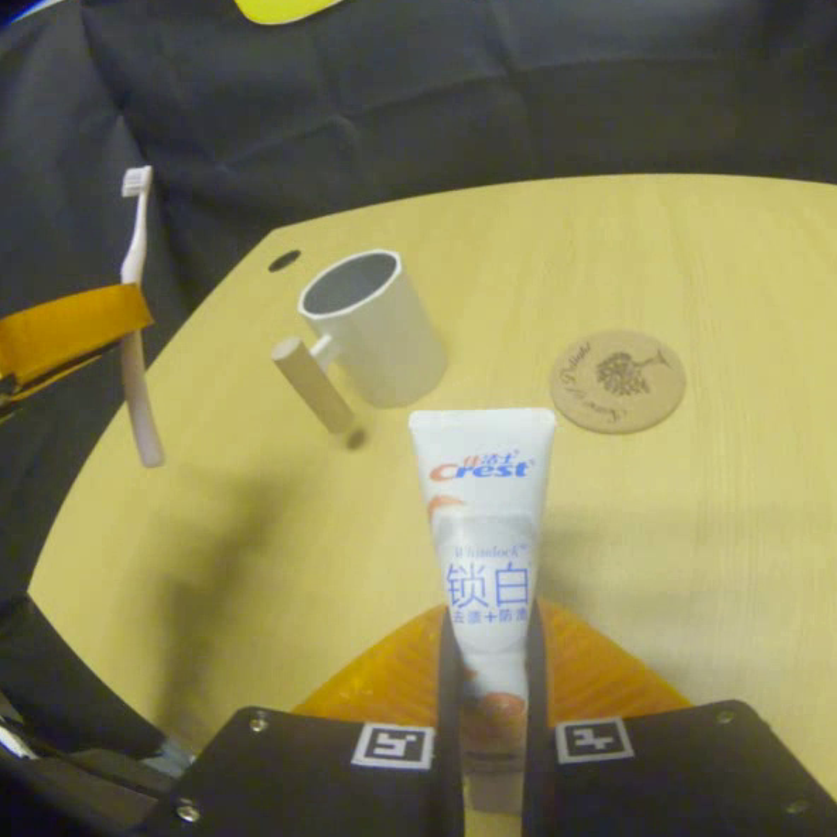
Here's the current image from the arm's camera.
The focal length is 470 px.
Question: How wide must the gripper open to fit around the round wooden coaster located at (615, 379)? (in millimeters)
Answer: 90 millimeters

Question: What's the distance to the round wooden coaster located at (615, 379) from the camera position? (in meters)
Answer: 0.296 meters

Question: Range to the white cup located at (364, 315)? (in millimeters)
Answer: 259 millimeters

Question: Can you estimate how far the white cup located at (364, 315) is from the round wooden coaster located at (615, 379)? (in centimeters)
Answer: 16.6 centimeters

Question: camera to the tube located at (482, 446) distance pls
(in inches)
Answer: 4.8 inches

